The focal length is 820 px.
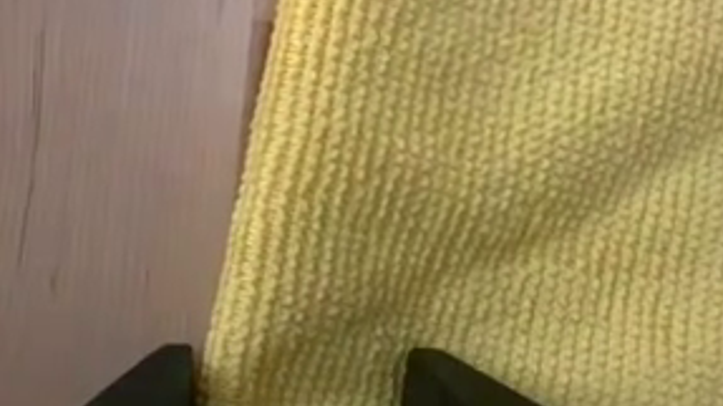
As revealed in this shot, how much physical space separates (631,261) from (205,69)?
0.06 m

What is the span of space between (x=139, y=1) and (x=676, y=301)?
0.08m

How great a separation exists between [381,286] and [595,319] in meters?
0.03

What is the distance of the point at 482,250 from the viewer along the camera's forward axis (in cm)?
11.0

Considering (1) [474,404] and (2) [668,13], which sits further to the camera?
(2) [668,13]

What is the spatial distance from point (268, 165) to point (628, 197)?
49 millimetres

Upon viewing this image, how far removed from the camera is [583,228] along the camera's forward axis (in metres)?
0.11

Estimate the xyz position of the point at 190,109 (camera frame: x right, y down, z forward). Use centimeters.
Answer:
(-2.2, -1.2, 10.2)

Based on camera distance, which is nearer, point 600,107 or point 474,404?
point 474,404

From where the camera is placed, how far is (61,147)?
0.318 ft

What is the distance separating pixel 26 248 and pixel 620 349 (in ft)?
0.26

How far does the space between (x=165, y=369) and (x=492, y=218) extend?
0.05 meters

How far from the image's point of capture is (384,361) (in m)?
0.11

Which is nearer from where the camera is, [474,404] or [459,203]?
[474,404]

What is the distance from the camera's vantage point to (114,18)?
0.326 ft

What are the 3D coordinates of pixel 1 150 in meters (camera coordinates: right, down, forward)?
(-0.044, -0.007, 0.095)

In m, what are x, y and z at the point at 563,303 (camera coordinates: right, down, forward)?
(0.026, 0.014, 0.113)

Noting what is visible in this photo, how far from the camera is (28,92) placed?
96 mm

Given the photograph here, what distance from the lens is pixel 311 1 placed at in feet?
0.34

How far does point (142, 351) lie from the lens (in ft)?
0.32

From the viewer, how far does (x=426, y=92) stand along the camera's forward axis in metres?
0.11
